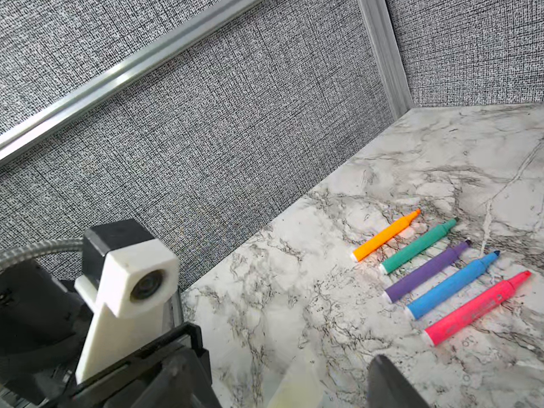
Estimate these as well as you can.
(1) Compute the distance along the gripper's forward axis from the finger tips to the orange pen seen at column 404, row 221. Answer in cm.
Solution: 31.1
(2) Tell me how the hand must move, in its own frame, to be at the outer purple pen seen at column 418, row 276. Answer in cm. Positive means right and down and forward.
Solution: +16.0, +12.6, +21.1
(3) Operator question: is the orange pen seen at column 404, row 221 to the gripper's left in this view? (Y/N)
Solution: N.
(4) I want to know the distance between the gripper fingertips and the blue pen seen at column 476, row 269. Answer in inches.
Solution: 11.8
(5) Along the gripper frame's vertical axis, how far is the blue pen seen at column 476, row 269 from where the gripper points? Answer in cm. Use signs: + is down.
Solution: +10.1
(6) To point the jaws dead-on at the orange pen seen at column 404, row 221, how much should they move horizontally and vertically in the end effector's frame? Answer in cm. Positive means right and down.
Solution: +17.8, +11.0
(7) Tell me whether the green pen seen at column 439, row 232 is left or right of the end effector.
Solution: right
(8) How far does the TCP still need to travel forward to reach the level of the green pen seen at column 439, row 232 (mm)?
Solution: 264
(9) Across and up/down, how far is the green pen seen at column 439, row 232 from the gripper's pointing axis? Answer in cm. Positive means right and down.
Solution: +20.3, +10.0
